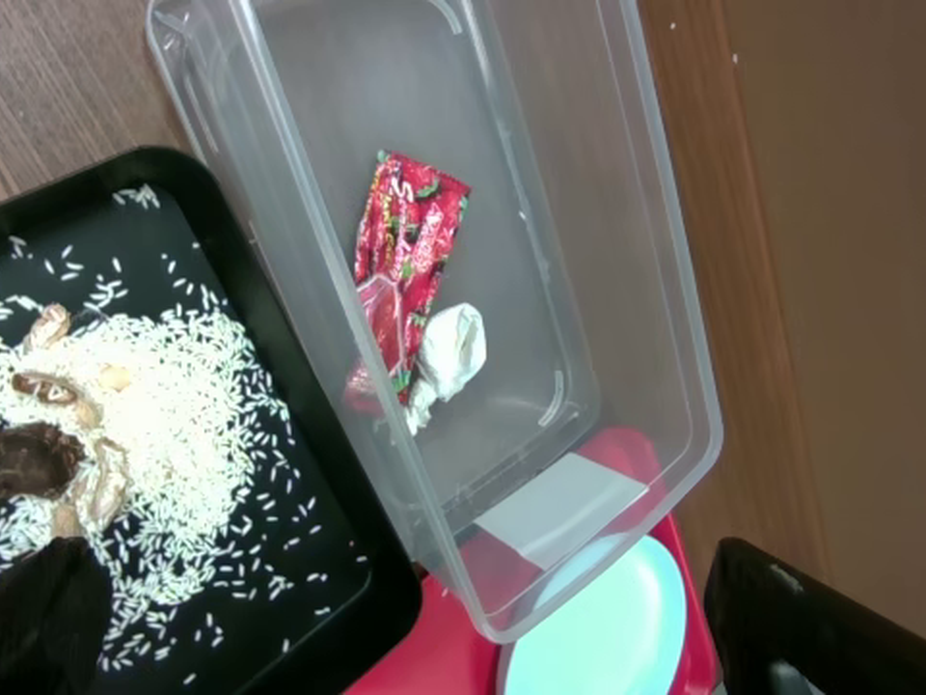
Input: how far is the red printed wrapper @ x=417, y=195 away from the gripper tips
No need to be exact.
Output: The gap from the gripper tips to the red printed wrapper @ x=417, y=195 is around 0.26 m.
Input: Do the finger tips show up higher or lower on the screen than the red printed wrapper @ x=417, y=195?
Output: The finger tips are lower in the picture.
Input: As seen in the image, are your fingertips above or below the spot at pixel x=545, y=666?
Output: The fingertips appear above the spot at pixel x=545, y=666 in the image.
